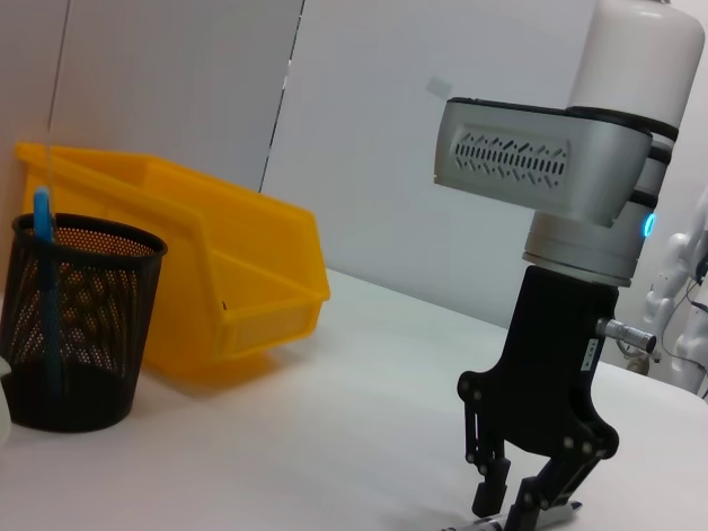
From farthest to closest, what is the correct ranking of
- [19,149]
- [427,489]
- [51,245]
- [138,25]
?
[138,25] > [19,149] > [427,489] > [51,245]

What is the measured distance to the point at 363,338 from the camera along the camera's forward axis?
2.195ft

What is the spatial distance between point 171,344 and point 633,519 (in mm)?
326

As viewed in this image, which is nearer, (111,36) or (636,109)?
(636,109)

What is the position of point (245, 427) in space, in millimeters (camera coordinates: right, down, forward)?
(-69, 103, 434)

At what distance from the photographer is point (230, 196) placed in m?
0.58

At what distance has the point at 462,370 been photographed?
650 mm

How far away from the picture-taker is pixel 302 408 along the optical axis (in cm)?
48.3

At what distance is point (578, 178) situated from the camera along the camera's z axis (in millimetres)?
290

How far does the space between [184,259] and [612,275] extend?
264 mm

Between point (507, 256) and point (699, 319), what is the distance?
1159 mm

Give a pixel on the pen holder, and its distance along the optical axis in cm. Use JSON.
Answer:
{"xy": [74, 321], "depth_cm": 36.8}

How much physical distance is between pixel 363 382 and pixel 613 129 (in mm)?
329

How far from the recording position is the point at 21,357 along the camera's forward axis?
37.0 cm

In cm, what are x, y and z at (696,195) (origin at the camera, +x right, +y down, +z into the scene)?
(112.0, -22.9, 228.1)

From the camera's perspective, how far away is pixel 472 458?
0.38 m

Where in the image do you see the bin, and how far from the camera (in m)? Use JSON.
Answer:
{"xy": [256, 277], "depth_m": 0.571}

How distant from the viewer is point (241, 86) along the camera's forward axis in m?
0.79

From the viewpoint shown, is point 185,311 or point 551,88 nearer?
point 185,311
